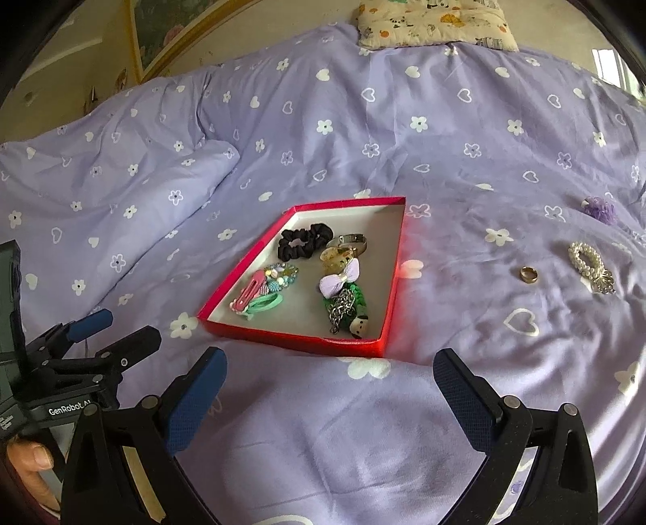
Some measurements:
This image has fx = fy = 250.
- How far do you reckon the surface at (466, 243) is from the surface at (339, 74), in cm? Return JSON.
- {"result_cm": 52.8}
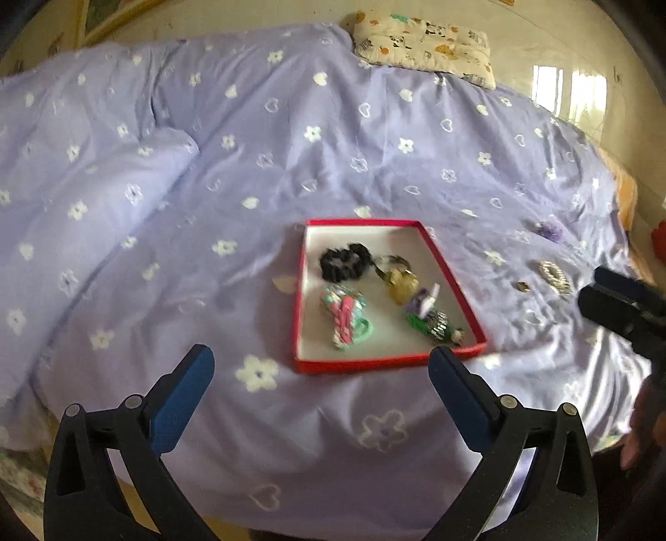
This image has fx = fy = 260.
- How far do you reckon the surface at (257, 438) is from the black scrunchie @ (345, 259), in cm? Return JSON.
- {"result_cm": 27.7}
